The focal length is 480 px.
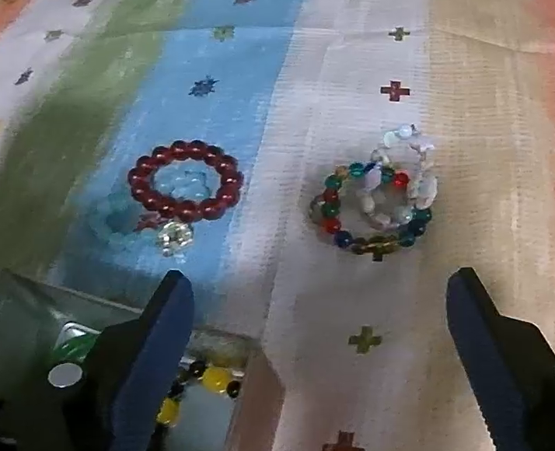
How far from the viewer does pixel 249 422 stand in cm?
17.5

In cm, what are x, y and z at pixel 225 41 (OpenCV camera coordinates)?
(-4.5, -15.0, 37.2)

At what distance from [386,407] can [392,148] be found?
0.161m

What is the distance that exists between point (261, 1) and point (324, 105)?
0.145 meters

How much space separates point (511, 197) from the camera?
0.262m

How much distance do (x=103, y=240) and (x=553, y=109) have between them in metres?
0.316

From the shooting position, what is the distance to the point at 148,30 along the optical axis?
0.399 m

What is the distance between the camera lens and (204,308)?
265 millimetres

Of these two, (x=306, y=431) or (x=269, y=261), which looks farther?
(x=269, y=261)

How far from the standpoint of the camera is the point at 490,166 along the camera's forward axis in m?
0.273

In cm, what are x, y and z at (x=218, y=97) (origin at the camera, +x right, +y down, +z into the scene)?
(-4.4, -9.3, 34.1)

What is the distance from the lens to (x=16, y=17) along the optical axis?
1.491 ft

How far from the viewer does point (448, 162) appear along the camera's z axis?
281mm

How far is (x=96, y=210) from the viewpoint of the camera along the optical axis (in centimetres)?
30.7

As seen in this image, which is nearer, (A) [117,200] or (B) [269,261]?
(B) [269,261]

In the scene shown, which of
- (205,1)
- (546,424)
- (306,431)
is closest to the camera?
(546,424)

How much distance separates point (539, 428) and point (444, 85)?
0.285 m

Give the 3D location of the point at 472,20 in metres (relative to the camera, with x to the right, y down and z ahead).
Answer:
(0.156, -0.163, 0.337)

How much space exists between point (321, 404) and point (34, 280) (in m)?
0.150

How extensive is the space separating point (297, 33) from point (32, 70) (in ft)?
0.834

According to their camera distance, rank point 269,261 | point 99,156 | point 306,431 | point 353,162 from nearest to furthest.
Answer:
point 306,431, point 269,261, point 353,162, point 99,156

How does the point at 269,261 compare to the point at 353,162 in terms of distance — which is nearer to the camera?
the point at 269,261

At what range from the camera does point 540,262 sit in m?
0.240
